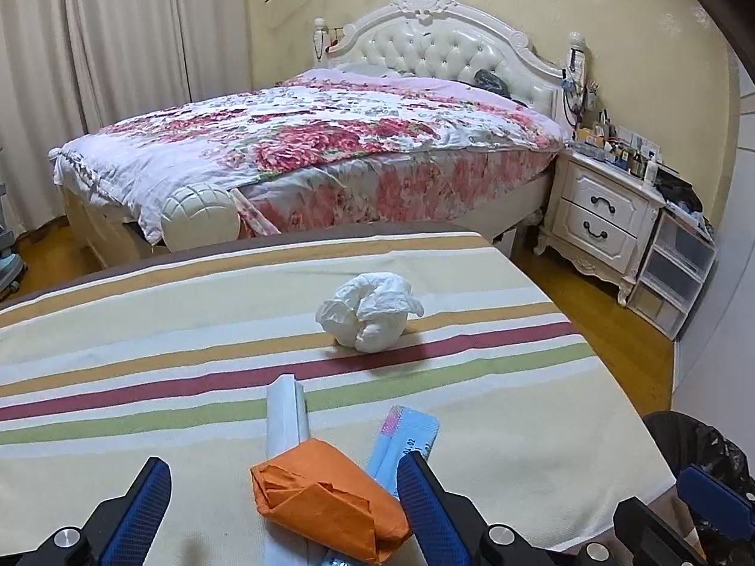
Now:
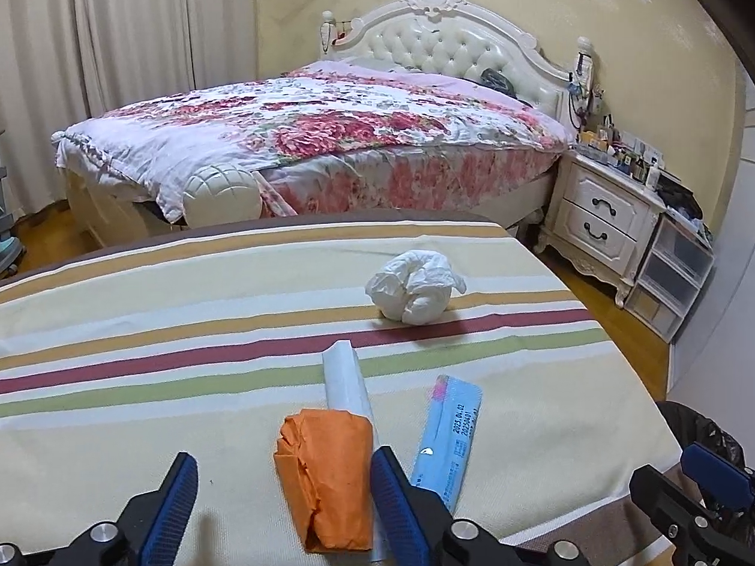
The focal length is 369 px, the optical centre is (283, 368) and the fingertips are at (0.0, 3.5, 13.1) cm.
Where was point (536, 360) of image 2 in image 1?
[504, 384]
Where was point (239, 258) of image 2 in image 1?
[200, 286]
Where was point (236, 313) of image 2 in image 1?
[192, 344]
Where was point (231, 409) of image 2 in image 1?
[180, 443]
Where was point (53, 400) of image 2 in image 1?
[25, 432]
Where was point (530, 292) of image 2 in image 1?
[505, 307]
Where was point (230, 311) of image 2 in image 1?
[186, 343]
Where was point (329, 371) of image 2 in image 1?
[271, 406]
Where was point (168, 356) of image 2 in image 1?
[126, 390]
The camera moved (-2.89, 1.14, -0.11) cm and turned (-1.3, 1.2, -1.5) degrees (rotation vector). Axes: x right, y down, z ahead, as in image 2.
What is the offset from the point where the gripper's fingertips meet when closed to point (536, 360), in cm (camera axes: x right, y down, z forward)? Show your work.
In image 1: (504, 384)
Lens distortion: too large to triangulate
Depth by eye ≈ 16.6 cm
Right of the camera ≈ 13.7 cm
Down from the camera ≈ -0.4 cm
Offset = (right, down, depth) − fingertips = (13.7, -0.4, 16.6) − (0.0, 3.5, 13.1) = (13.7, -3.9, 3.5) cm
Is that point where the fingertips would close? no
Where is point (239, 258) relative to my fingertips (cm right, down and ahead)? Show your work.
In image 1: (200, 286)
Lens distortion: small
Corrected for the turn = (200, 286) rotated by (1.3, -1.2, 1.5) degrees = (194, 274)
Shift in x = 194 − 239 = -45 px
Pixels from centre = 194 − 283 = -89 px
Depth = (focal length × move right − pixels from centre × move ahead) / shift = (369 × (-2.89) − (-89) × (-0.11)) / (-45) = (-1066.41 − 9.79) / (-45) = -1076.2 / (-45) = 23.9 cm
Right of the camera ≈ -3.0 cm
Down from the camera ≈ -7.4 cm
Offset = (right, down, depth) − fingertips = (-3.0, -7.4, 23.9) − (0.0, 3.5, 13.1) = (-3.0, -10.9, 10.8) cm
Is that point where the fingertips would close? no
